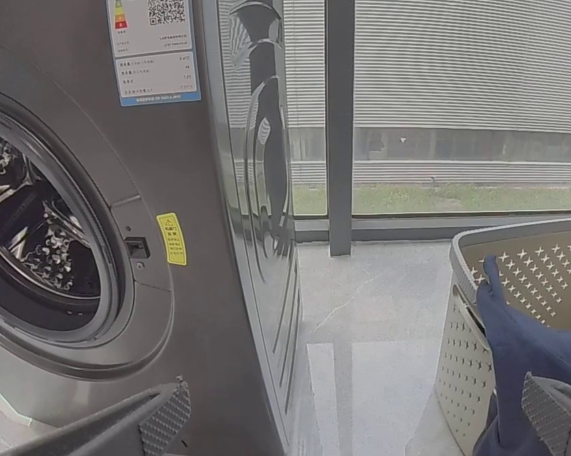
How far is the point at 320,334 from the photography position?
826 mm

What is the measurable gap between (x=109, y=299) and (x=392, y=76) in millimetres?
912

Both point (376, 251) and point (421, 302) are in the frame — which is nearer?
point (421, 302)

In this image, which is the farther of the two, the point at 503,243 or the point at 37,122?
the point at 503,243

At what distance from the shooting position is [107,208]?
0.325 meters

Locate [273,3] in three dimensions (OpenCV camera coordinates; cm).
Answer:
(-2.6, -31.2, 44.6)

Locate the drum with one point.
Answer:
[21,230]

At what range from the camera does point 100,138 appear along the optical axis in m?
0.282

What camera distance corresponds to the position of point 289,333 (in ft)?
2.157

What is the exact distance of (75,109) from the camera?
271mm

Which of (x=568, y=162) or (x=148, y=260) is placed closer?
(x=148, y=260)

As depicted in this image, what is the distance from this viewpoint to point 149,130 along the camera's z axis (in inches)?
10.59

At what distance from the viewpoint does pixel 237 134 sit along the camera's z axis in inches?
12.21

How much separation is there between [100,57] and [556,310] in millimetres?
855

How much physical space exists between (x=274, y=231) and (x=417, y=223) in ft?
2.474

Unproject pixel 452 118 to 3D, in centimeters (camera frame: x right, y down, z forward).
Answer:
(50.7, -33.8, 98.1)

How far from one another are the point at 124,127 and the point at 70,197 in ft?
0.327

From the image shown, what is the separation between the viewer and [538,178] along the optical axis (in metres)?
1.043
